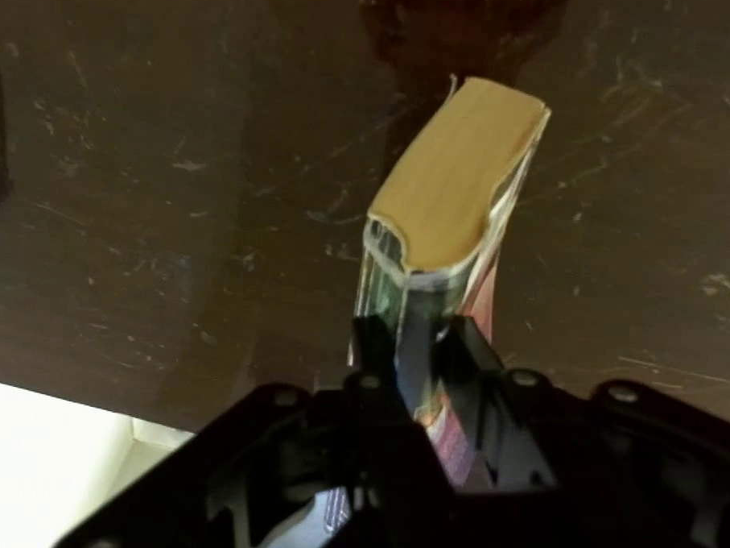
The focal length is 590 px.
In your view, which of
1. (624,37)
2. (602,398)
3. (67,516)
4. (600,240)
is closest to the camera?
(602,398)

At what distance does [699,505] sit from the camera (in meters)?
0.113

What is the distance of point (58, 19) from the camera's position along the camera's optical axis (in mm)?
241

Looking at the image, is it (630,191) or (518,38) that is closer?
(518,38)

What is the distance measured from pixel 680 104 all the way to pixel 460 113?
10.6 centimetres

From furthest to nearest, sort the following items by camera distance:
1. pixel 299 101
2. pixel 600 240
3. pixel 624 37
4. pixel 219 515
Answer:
1. pixel 600 240
2. pixel 299 101
3. pixel 624 37
4. pixel 219 515

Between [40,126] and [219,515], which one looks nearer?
[219,515]

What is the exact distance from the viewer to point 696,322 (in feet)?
0.952

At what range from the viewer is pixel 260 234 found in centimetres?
29.2

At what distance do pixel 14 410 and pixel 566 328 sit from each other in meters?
1.200

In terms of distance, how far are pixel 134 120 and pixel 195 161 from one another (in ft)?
0.107

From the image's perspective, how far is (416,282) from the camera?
152mm

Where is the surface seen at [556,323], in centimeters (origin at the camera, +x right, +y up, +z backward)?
(9.4, -2.5, -30.1)

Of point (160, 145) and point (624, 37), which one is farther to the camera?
point (160, 145)

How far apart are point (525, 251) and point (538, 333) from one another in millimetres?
50

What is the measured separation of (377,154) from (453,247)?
117 mm

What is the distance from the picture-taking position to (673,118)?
236mm

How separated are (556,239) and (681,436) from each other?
17.0 cm

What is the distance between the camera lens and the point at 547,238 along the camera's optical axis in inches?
10.77

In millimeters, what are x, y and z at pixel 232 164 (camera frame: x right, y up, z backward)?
(-62, 51, -271)

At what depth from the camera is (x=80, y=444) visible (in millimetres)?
1409

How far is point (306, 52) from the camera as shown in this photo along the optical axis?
9.32 inches

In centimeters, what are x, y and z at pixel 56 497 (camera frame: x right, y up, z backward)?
(-74.6, -54.2, -136.2)
